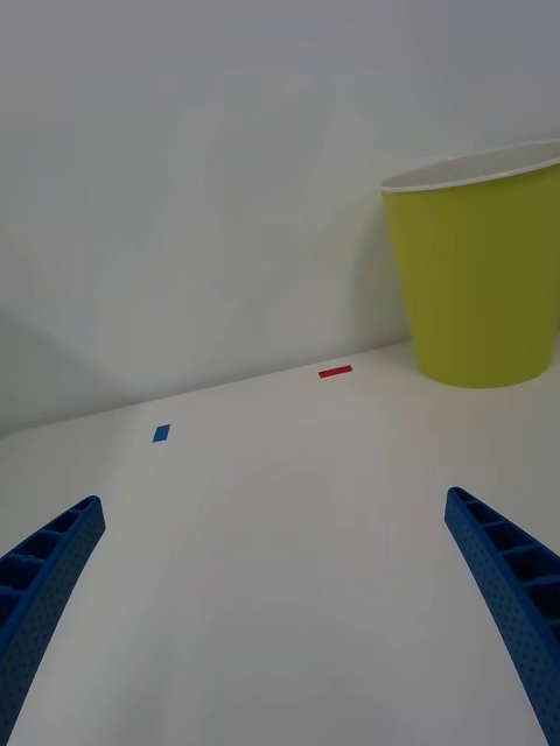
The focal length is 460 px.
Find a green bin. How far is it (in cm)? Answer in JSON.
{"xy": [483, 281], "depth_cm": 45.4}
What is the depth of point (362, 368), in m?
0.632
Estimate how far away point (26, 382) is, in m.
0.678
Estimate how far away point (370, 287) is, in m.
0.635
